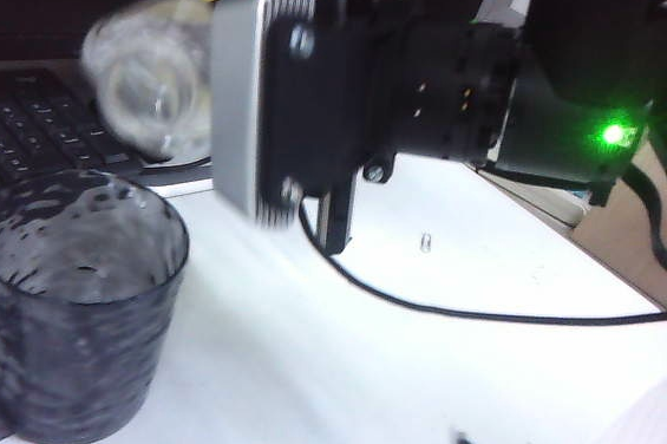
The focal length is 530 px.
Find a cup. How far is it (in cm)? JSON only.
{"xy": [78, 307], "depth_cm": 17.8}
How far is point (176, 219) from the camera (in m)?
0.23
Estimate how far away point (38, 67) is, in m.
0.41
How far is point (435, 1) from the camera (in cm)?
51.6
